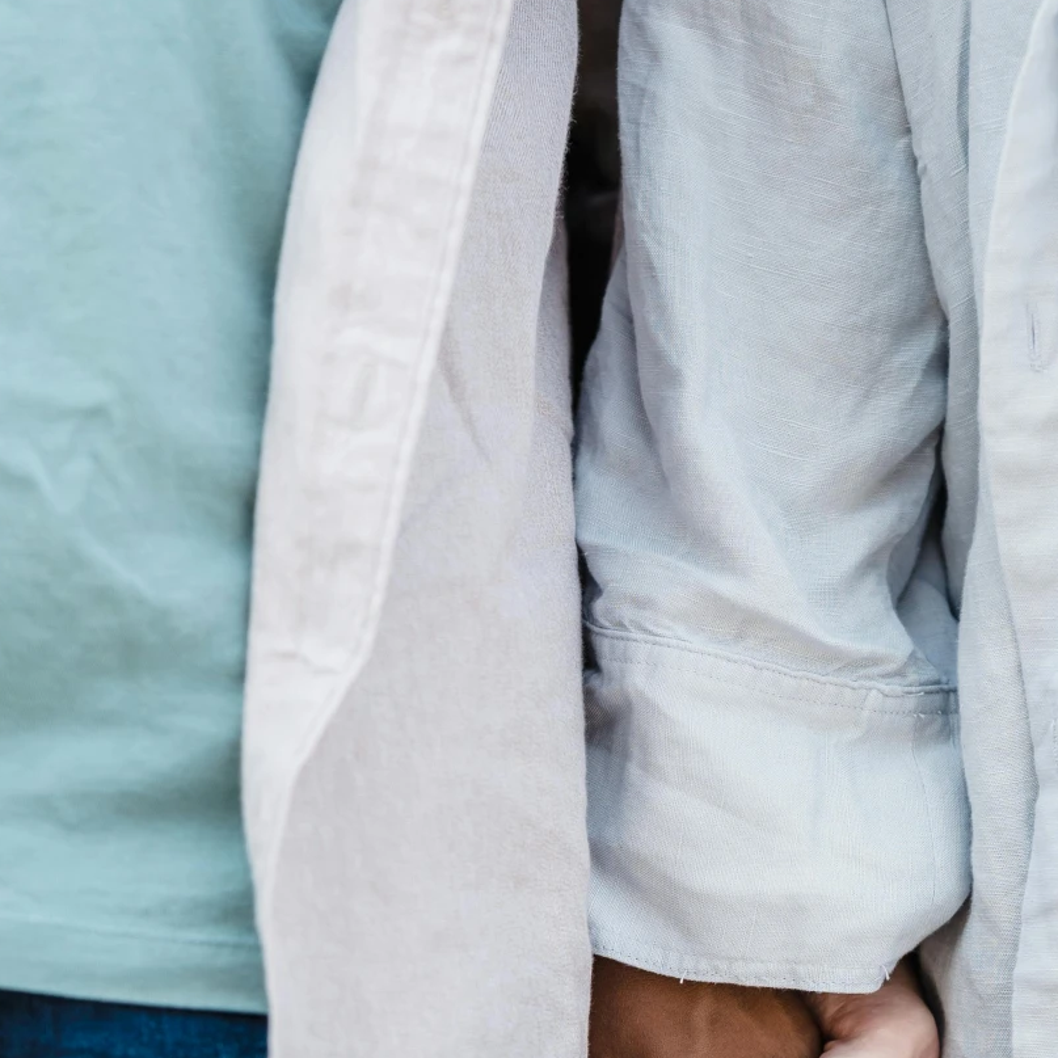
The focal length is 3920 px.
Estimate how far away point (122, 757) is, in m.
1.04
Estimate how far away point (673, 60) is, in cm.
113.5
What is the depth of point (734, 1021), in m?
1.17
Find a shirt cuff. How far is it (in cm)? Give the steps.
Location: (767, 818)
Endpoints: (589, 759), (968, 882)
Apparent size = sqrt((968 - 589)^2 + (882 - 759)^2) = 398 px
Physical size ≈ 11.5 cm
Distance = focal length * physical size / apparent size = 3920 * 11.5 / 398 = 113.3 cm
